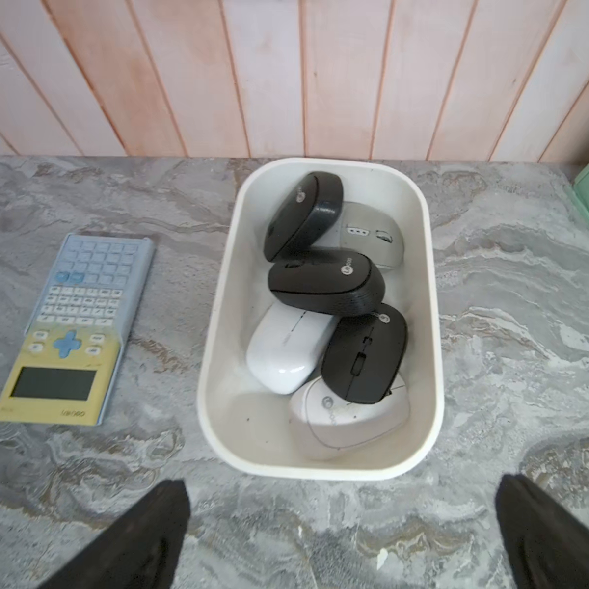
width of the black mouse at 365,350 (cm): 5.7
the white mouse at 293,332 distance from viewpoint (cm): 27.4
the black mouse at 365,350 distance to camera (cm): 25.5
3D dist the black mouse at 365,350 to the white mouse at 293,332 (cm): 6.2
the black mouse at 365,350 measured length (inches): 3.3
